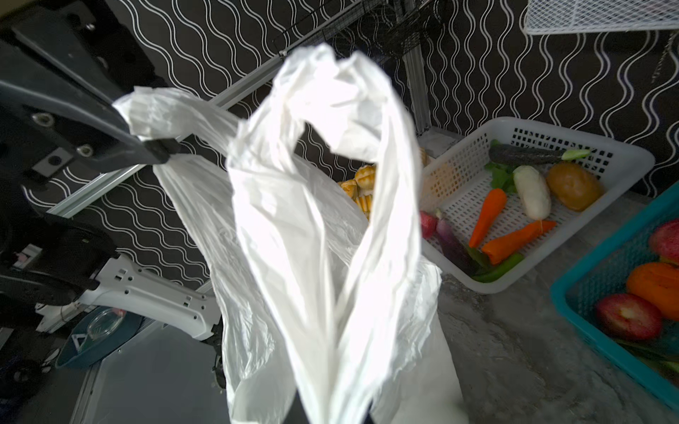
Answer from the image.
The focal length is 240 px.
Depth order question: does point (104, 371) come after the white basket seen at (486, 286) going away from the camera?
Yes
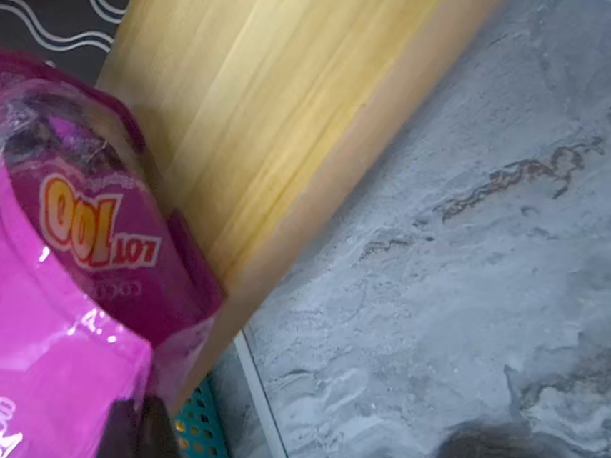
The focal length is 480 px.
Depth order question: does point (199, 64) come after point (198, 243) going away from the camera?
Yes
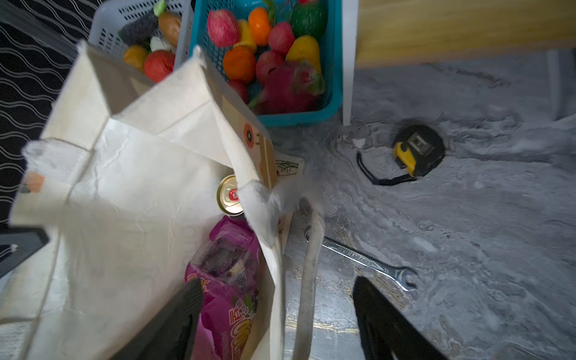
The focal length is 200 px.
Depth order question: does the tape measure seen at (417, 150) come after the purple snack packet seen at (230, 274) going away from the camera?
Yes
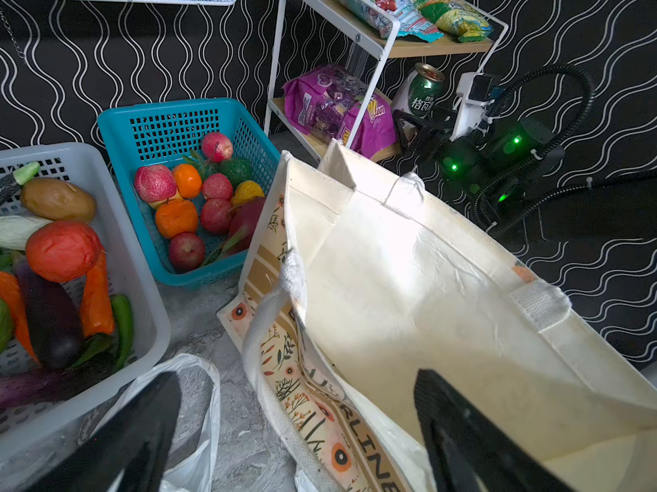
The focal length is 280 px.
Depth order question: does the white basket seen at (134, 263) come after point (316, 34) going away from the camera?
No
